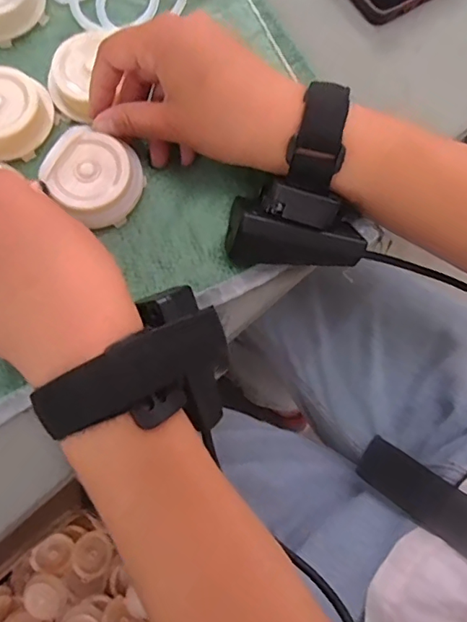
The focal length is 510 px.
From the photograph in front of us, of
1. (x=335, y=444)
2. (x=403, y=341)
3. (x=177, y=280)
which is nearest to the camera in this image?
(x=177, y=280)

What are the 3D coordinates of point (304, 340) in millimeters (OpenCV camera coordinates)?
(64, 26, 464)

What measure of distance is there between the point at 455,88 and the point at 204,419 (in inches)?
10.57

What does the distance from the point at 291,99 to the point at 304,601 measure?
0.774 ft

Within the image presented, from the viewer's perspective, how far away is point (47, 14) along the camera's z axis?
324 millimetres

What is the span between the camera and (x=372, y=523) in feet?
1.160

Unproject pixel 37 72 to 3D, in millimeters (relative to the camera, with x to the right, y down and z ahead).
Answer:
(-123, -151, 313)

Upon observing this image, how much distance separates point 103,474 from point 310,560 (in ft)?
0.686

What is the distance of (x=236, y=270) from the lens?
0.937 ft

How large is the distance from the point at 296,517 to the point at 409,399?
124mm

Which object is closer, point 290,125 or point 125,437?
point 125,437

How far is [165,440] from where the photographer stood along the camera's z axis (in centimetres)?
20.2

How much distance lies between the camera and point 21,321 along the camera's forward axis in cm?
20.1

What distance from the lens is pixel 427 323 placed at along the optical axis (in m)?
0.424

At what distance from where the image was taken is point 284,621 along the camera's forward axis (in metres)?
0.223

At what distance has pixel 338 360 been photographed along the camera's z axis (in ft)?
1.454

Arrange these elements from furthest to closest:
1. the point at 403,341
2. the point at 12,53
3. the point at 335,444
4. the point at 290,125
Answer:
the point at 335,444 → the point at 403,341 → the point at 12,53 → the point at 290,125

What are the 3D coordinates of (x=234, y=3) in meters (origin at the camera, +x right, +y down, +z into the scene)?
(0.000, -0.203, 0.330)

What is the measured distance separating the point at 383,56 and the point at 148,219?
193 mm

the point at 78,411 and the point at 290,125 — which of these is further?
the point at 290,125

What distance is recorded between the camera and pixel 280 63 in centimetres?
32.3

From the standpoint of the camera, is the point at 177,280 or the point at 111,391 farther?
the point at 177,280

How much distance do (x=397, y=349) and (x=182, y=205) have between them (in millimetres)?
225
